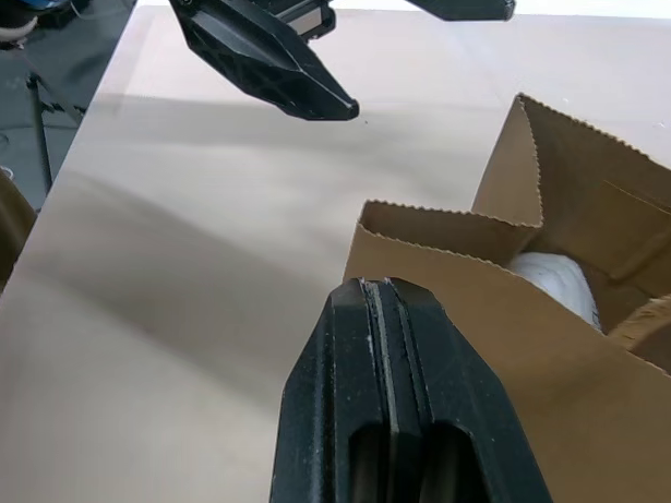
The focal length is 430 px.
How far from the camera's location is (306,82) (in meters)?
0.137

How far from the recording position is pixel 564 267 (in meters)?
0.183

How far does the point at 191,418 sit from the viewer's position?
0.637 feet

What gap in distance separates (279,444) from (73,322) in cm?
21.2

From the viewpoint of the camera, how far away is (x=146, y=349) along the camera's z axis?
21.5 centimetres

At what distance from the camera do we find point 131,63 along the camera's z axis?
1.329ft

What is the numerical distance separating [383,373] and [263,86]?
0.117m

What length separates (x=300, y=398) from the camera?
2.43 inches

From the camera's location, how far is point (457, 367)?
2.51 inches

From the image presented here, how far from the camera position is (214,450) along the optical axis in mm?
186

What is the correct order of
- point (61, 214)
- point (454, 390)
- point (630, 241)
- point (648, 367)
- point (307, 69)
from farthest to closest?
point (61, 214) > point (630, 241) > point (307, 69) > point (648, 367) > point (454, 390)

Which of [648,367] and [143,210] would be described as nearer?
[648,367]

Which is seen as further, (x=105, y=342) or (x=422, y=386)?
(x=105, y=342)

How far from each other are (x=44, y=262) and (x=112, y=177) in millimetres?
80

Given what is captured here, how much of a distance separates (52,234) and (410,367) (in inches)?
10.91

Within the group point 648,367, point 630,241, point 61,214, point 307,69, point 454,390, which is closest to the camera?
point 454,390

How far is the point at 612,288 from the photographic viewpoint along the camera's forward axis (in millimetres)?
213

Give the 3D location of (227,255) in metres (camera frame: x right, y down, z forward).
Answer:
(-0.065, 0.003, 0.259)

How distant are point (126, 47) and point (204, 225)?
27.1cm

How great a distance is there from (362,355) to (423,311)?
0.59 inches

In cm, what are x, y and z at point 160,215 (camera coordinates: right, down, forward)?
(-11.5, -2.4, 28.0)

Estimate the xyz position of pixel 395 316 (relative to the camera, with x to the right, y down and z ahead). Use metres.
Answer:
(0.010, 0.011, 0.072)

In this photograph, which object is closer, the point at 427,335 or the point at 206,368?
the point at 427,335
